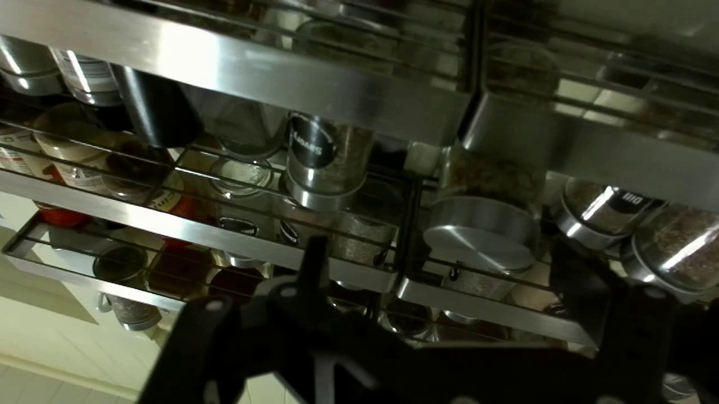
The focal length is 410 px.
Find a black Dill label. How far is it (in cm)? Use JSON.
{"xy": [627, 201], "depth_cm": 20.2}
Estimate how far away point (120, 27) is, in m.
0.15
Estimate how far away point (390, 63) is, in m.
0.15
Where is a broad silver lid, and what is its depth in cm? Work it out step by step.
Position in the image: (481, 230)
Edge pixels: (429, 218), (538, 247)
Span in pixels = sqrt((538 - 429)^2 + (247 - 218)^2) = 113 px
Physical span ≈ 4.1 cm
Distance from the camera = focal length * physical span / span in pixels = 410 * 4.1 / 113 = 14.9 cm
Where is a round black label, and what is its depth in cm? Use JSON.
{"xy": [311, 142], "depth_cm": 18.6}
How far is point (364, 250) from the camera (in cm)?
25.4
